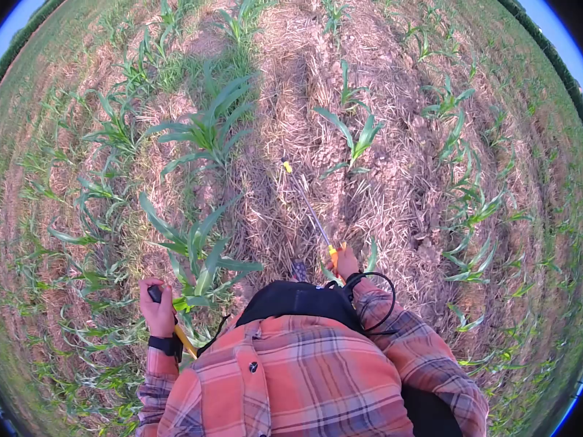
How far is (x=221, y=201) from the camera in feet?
4.219

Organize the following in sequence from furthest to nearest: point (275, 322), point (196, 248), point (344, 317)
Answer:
point (196, 248) > point (344, 317) > point (275, 322)

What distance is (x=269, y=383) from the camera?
17.6 centimetres

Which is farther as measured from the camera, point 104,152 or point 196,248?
point 104,152

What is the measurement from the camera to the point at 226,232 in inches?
48.27

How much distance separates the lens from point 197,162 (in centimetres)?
123.8

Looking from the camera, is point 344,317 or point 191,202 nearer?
point 344,317

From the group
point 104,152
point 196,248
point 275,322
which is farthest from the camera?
point 104,152

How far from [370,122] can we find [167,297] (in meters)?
1.155

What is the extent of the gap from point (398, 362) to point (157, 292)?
404 millimetres

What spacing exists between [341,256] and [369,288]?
14.2cm

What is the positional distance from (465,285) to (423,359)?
56.46 inches

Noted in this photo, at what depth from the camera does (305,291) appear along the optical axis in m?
0.368

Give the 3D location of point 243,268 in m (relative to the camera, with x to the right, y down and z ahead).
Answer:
(-0.205, 0.212, 0.925)

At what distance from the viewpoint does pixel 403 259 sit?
1234 mm

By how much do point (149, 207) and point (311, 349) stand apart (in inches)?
32.83

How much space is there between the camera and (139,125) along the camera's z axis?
1.275 metres

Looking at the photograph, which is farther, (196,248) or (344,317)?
(196,248)

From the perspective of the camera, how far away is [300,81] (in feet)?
4.469

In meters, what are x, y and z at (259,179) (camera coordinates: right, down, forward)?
(-0.185, -0.225, 1.280)

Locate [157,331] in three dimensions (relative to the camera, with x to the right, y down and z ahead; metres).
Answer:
(-0.238, 0.203, 0.311)

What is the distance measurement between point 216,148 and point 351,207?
835 mm

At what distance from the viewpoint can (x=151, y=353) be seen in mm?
290
